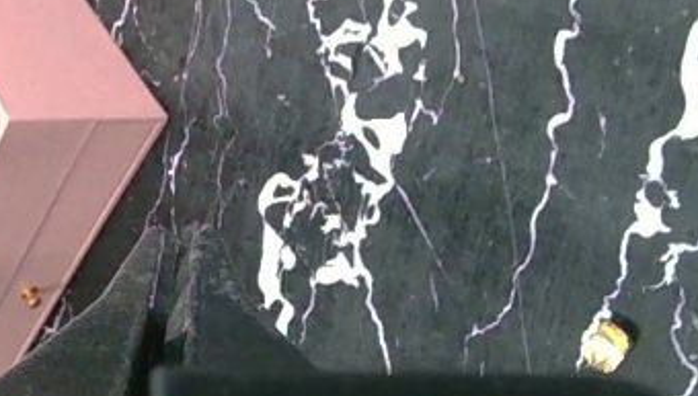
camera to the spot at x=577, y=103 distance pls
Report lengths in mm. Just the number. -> 262
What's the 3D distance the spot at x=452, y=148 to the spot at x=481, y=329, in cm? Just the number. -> 5.7
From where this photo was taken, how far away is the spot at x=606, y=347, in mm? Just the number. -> 262
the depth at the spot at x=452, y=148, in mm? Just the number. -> 288
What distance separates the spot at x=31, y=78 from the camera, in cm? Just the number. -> 33.1
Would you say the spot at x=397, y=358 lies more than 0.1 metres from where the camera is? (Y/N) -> Y
